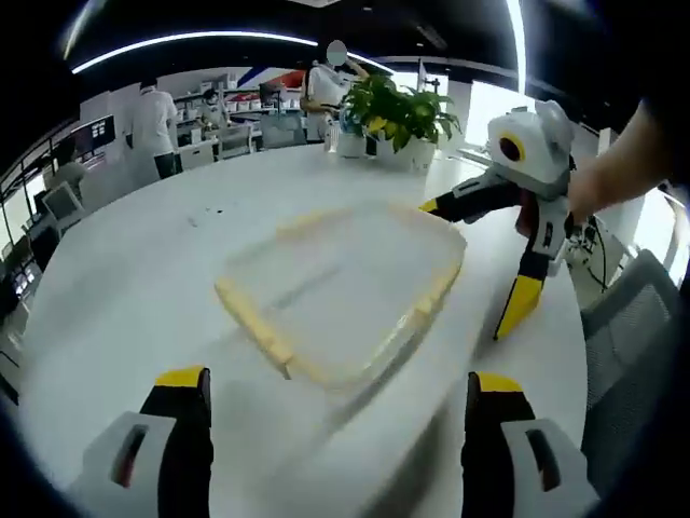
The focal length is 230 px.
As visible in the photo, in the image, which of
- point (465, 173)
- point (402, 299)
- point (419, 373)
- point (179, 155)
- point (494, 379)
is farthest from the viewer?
point (179, 155)

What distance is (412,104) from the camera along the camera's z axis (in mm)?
523

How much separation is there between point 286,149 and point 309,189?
671mm

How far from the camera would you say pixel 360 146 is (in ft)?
2.53

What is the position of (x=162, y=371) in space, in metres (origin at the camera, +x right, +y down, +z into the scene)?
(-0.147, 0.086, 0.127)

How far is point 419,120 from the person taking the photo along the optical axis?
0.54 metres

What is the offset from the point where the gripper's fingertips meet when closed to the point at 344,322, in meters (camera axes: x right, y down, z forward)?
(0.004, -0.003, 0.065)

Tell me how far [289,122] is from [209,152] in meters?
1.30

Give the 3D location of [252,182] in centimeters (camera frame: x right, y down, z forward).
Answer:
(-22.4, -20.6, 50.9)

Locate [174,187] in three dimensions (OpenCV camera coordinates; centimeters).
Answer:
(-52.9, -24.7, 53.9)

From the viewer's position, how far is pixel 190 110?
10.790ft

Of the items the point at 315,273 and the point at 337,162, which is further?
the point at 337,162

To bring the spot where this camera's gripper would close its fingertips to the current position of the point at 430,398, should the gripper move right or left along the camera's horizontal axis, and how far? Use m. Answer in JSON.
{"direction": "right", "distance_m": 0.064}

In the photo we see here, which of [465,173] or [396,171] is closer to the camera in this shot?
[396,171]

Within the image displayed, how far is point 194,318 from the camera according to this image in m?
0.18

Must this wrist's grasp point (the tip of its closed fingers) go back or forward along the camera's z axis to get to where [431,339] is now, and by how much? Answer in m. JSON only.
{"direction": "forward", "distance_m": 0.051}

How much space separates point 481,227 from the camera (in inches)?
14.56

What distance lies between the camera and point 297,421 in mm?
119

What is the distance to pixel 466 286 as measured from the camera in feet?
0.76

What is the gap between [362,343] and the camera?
0.17 m

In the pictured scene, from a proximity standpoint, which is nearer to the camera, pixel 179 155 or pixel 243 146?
pixel 179 155

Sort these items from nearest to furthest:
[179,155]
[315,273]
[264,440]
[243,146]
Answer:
[264,440], [315,273], [179,155], [243,146]

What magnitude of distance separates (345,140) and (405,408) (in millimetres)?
852

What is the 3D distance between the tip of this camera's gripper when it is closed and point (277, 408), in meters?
0.06

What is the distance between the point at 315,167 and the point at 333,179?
144mm

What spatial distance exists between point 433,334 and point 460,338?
0.03 metres

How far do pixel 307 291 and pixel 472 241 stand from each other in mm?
271
